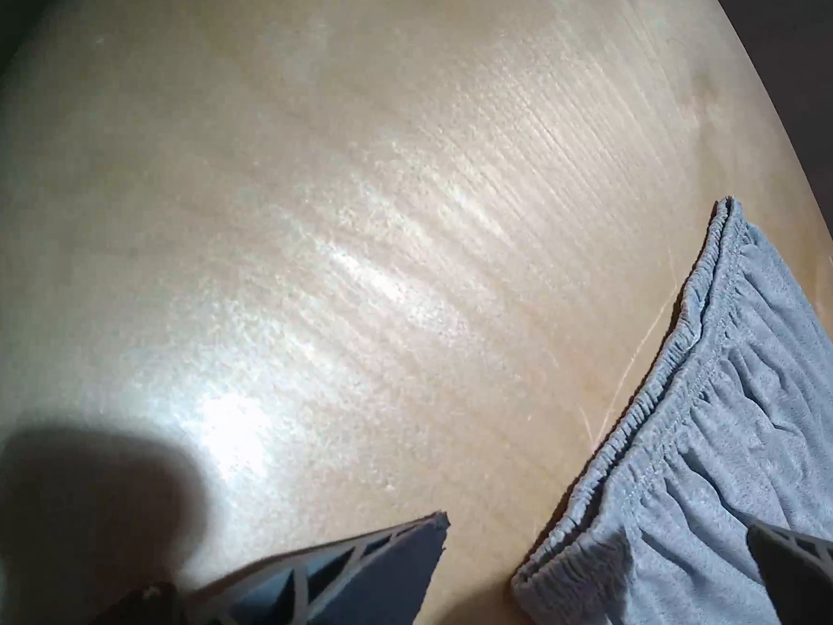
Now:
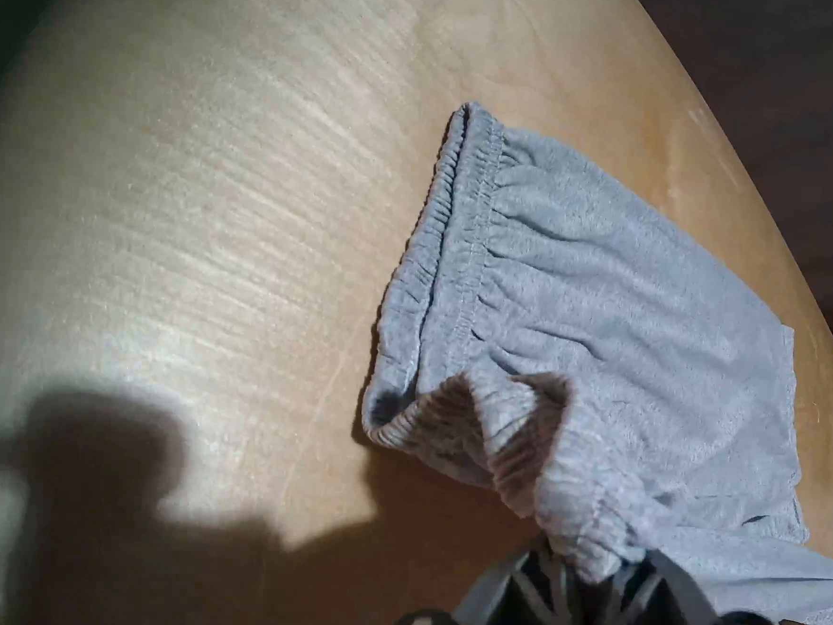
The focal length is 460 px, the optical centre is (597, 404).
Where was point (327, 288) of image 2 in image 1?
[661, 267]
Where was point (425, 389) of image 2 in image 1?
[705, 350]
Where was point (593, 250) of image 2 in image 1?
[782, 318]
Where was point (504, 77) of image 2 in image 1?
[739, 190]
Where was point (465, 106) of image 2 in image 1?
[727, 197]
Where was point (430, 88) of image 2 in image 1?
[708, 180]
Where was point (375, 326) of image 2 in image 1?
[678, 303]
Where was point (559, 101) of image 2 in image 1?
[764, 218]
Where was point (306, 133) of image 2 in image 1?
[658, 176]
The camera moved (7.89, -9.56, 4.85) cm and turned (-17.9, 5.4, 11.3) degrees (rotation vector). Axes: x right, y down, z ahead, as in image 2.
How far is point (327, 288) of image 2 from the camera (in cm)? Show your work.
Match in image 1: (661, 267)
Lens distortion: too large to triangulate
Depth by eye ≈ 14.1 cm
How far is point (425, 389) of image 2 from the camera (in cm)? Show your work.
Match in image 1: (705, 350)
Lens distortion: small
Corrected for the turn = (705, 350) rotated by (17.9, -5.4, -11.3) degrees = (640, 178)
Shift in x = 640 − 425 = 215 px
Pixels from centre = 640 − 597 = 43 px
Depth = (focal length × move right − pixels from centre × move ahead) ÷ shift = (460 × 7.89 − 43 × 4.85) ÷ 215 = (3629.4 − 208.55) ÷ 215 = 3420.85 ÷ 215 = 15.9 cm
